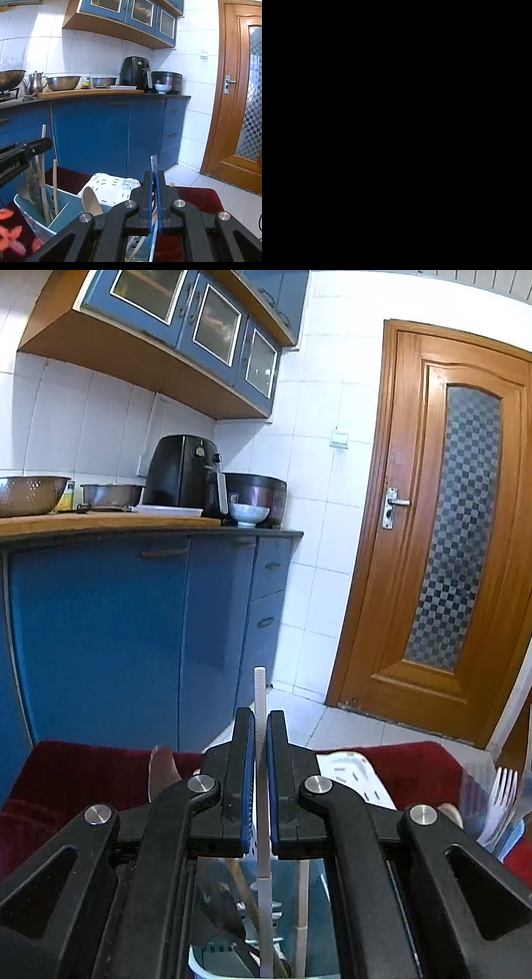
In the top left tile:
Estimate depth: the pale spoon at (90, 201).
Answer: 5.7 inches.
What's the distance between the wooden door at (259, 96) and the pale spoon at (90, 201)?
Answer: 55.3 inches.
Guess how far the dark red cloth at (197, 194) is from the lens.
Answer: 14.2 inches.
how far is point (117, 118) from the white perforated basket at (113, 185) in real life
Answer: 23.6 inches.
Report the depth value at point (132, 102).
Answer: 35.6 inches.
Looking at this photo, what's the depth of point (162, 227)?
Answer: 2.5 inches.
